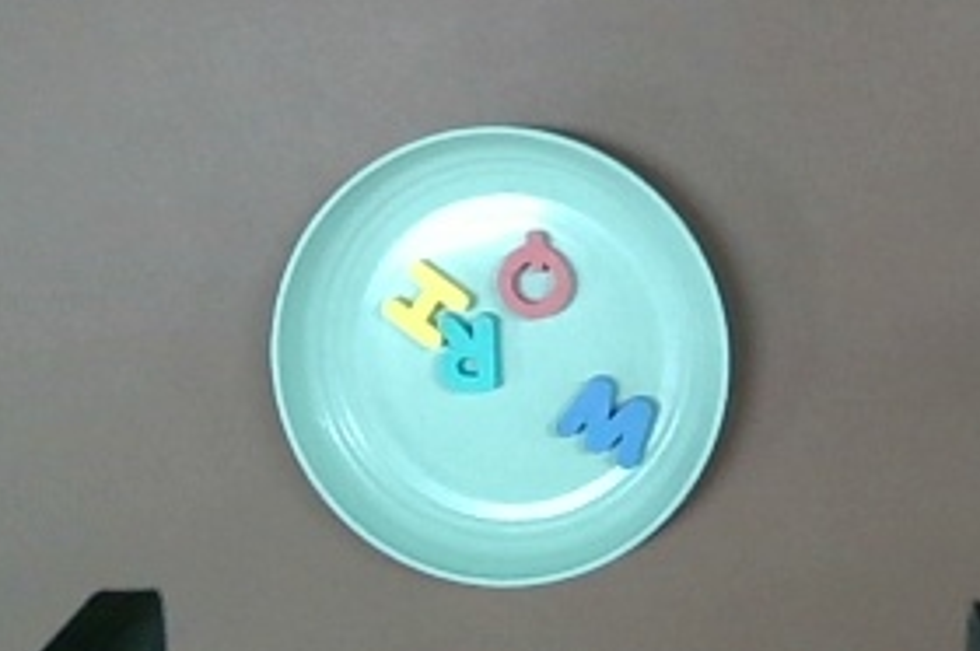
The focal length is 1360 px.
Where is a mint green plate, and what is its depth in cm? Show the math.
Pixel: (470, 484)
Edge pixels: (337, 194), (664, 520)
Span in the image = sqrt((664 - 337)^2 + (520 - 194)^2) = 462 px
Actual span: about 20.1 cm
Distance from the camera = focal length * actual span / span in the image = 1360 * 20.1 / 462 = 59.2 cm
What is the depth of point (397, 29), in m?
0.61
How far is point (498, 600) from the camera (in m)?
0.62
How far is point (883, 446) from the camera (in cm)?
59.9
